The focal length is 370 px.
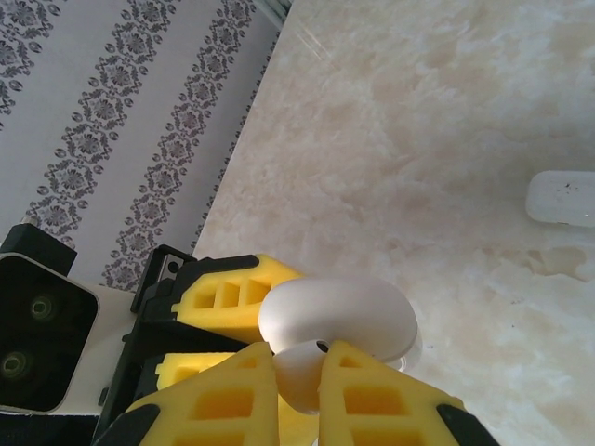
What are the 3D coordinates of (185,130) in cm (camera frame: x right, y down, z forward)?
(-20.7, -17.8, 67.2)

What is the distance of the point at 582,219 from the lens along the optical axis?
0.922ft

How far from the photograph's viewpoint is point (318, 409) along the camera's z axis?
0.09m

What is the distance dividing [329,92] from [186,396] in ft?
1.78

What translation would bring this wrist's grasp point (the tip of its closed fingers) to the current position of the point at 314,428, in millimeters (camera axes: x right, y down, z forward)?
(4, 25, 15)

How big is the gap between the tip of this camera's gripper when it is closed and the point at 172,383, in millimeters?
56

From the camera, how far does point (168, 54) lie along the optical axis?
2.060ft

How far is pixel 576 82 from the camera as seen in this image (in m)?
0.33

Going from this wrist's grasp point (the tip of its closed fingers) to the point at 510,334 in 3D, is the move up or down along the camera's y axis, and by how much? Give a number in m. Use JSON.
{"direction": "down", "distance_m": 0.054}

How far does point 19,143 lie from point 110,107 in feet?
0.45

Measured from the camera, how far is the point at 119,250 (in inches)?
24.46

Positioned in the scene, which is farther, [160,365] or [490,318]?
[490,318]

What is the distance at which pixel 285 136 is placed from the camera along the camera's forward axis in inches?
22.95

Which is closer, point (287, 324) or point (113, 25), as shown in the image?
point (287, 324)

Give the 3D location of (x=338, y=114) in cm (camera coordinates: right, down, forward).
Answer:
(5.9, -16.0, 52.1)

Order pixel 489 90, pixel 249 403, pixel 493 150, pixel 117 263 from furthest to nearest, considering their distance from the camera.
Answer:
1. pixel 117 263
2. pixel 489 90
3. pixel 493 150
4. pixel 249 403

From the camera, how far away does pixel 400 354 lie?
3.57 inches

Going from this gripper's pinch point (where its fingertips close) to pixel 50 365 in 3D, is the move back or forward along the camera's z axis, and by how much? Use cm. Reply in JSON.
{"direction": "forward", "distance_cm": 2.8}

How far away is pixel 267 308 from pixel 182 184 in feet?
2.05

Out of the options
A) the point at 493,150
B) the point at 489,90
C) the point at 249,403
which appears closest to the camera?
the point at 249,403

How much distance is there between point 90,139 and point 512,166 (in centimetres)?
57.6

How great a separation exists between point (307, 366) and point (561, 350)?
0.921ft

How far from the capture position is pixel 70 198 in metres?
0.56

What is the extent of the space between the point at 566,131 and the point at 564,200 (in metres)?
0.08

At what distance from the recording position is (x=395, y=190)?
418 mm

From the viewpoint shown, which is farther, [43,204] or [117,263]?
[117,263]

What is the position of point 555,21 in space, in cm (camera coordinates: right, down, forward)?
(25.8, -20.6, 36.3)
